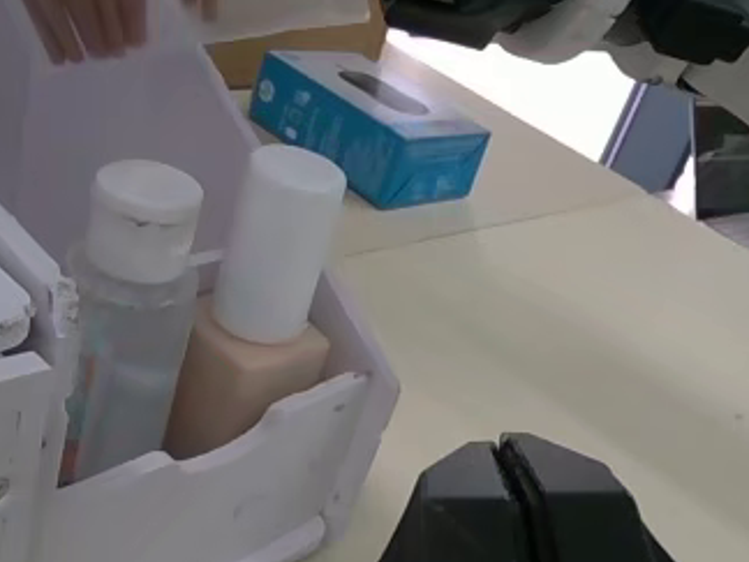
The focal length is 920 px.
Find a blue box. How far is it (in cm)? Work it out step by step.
Position in the image: (405, 149)
Edge pixels: (264, 62), (467, 190)
Size in the image = √((467 - 264)² + (190 - 62)²) = 240 px
Actual size ≈ 14.1 cm
Depth = focal length × actual size / size in the image = 920 × 14.1 / 240 = 54.0 cm
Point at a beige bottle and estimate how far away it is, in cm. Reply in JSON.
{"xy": [257, 350], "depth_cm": 23.7}
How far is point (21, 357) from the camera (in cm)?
14.6
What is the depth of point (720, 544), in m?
0.357
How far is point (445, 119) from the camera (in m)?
0.538
